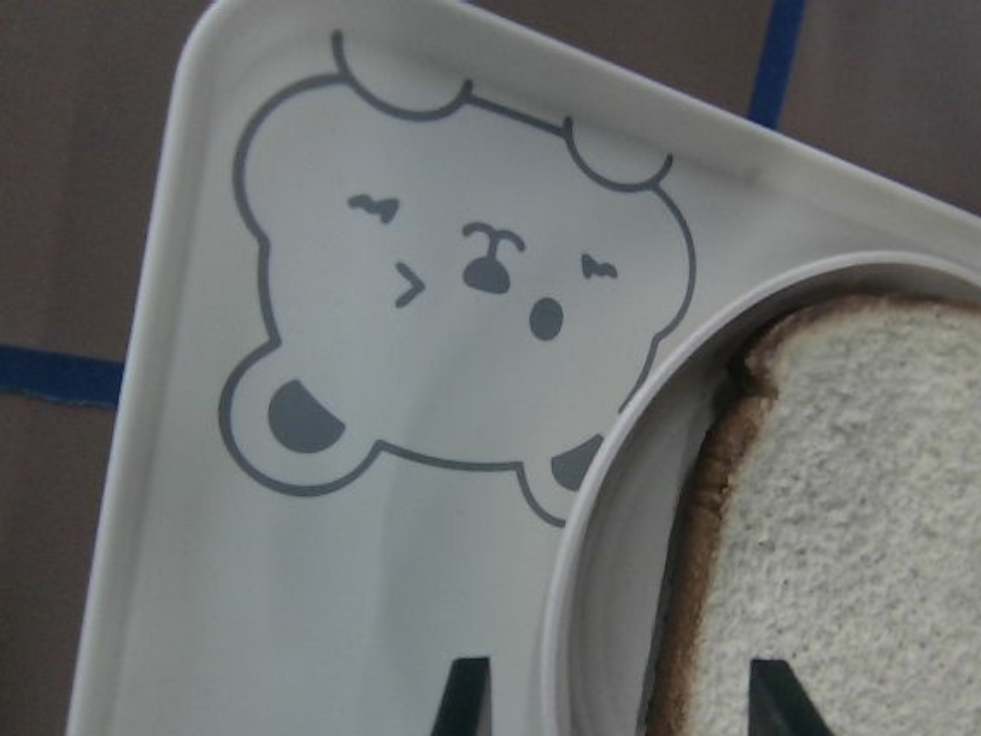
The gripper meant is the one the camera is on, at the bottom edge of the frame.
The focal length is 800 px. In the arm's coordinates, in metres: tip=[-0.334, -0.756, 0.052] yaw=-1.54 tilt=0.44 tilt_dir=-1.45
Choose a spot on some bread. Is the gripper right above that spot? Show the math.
Bread: at (883, 535)
Going straight down, the gripper lands at: (518, 623)
Offset right in the picture ≈ 0.087 m
Offset up in the picture ≈ 0.021 m
Picture right, in the arm's axes = (cos(yaw), sin(yaw)) = (cos(-1.54), sin(-1.54)) = (0.031, -1.000)
Picture up, in the arm's axes = (-sin(yaw), cos(yaw)) = (1.000, 0.031)
Move = offset right × picture right + offset up × picture up = 0.087 × (0.031, -1.000) + 0.021 × (1.000, 0.031) = (0.024, -0.086) m
New position = tip + move = (-0.334, -0.756) + (0.024, -0.086) = (-0.310, -0.842) m
Distance to move = √(0.024² + (-0.086)²) = 0.089 m
Lined up (within 0.02 m)? 0.089 ≥ 0.02, so no
